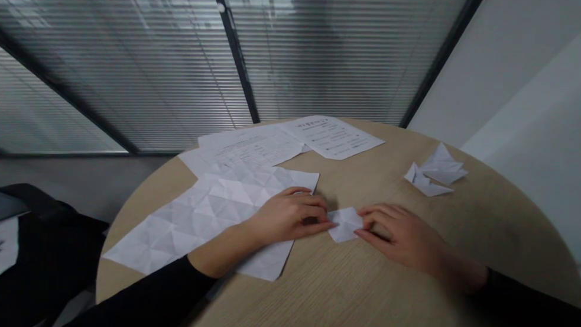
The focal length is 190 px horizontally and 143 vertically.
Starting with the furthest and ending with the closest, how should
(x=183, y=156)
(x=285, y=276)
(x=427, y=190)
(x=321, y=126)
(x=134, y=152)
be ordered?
(x=134, y=152)
(x=321, y=126)
(x=183, y=156)
(x=427, y=190)
(x=285, y=276)

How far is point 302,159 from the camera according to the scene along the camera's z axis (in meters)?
0.502

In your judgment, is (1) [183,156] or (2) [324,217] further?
(1) [183,156]

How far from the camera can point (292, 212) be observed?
27.1 cm

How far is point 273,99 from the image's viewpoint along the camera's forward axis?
1285 millimetres

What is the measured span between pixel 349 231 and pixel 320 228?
58 millimetres

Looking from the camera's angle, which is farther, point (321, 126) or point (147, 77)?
point (147, 77)

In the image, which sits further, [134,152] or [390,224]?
[134,152]

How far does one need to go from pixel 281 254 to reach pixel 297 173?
0.764 ft

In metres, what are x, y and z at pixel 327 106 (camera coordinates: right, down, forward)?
(0.247, -0.490, 1.298)

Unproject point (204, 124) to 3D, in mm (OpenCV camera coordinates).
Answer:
(-617, -369, 1499)

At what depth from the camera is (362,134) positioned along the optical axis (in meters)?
0.598

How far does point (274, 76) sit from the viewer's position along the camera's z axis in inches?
46.58

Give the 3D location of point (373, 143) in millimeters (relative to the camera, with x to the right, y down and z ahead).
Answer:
(247, -78, 554)

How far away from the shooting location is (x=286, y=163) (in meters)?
0.488

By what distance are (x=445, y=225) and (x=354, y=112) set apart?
119.6cm

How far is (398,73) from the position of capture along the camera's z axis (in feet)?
3.709

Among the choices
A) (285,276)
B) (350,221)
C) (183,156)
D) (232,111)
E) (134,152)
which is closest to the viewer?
(285,276)

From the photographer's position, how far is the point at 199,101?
135.6 cm

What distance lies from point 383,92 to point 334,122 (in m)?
0.769

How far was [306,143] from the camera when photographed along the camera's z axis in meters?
0.564

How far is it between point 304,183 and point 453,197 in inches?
12.69

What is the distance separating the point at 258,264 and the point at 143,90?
156.4 cm
